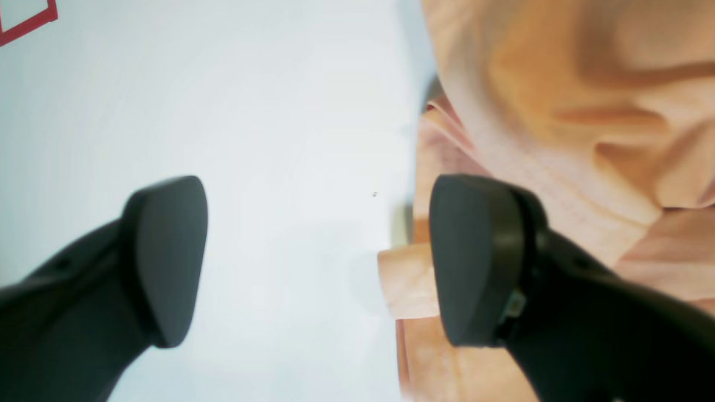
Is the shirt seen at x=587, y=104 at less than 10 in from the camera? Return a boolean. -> true
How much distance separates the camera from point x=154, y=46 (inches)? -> ~10.6 in
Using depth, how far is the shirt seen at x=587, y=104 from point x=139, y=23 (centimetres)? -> ~27.8 cm
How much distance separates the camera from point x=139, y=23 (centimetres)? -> ~27.5 cm
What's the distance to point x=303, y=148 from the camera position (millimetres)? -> ~220 mm
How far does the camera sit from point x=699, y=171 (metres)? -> ~0.146 m
